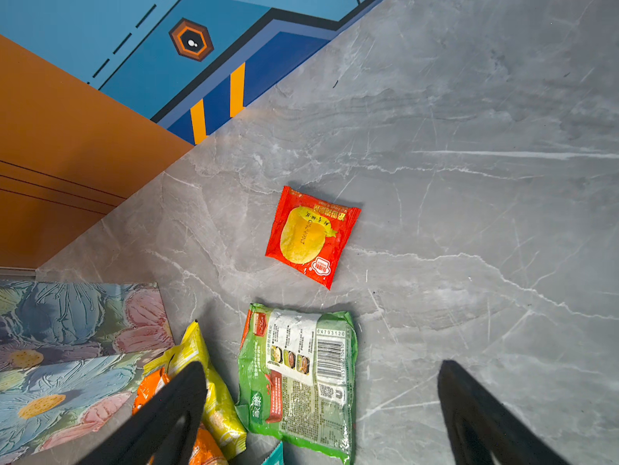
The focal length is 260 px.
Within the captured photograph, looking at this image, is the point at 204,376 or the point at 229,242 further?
the point at 229,242

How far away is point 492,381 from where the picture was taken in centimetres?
19.8

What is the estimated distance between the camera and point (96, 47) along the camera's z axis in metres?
0.300

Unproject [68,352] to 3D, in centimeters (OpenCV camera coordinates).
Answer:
(-26.2, 12.1, 29.9)

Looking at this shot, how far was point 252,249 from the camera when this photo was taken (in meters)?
0.348

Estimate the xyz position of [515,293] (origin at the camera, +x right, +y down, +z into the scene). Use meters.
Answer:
(0.164, 0.045, 0.199)

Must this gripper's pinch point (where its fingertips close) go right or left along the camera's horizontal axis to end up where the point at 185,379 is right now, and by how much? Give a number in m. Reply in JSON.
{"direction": "left", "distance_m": 0.045}

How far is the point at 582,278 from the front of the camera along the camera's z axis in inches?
7.13

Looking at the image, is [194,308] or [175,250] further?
[175,250]

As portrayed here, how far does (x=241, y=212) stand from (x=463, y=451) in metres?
0.337

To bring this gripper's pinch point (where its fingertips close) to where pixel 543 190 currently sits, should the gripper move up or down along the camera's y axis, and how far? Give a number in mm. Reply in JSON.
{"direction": "up", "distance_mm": 81}

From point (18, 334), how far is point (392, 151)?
0.427 metres

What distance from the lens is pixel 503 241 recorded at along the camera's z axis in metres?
0.209

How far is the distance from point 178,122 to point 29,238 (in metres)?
0.466

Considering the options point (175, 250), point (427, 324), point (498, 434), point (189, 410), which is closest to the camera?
point (498, 434)

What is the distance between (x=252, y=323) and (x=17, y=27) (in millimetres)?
371

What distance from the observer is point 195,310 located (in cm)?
38.0

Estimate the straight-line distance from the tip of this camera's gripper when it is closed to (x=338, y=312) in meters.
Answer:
0.169

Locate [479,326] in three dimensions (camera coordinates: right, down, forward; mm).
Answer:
(139, 71, 208)

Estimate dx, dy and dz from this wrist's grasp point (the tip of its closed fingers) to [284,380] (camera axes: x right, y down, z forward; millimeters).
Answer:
(-31, 97, 184)

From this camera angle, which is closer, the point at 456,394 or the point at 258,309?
the point at 456,394

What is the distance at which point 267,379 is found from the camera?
0.966 feet

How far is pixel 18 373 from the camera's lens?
0.867 ft

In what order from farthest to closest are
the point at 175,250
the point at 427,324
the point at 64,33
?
the point at 175,250 > the point at 64,33 > the point at 427,324

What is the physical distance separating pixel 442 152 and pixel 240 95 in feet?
0.986

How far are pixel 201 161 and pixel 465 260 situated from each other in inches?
16.06

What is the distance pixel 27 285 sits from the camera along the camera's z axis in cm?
31.9
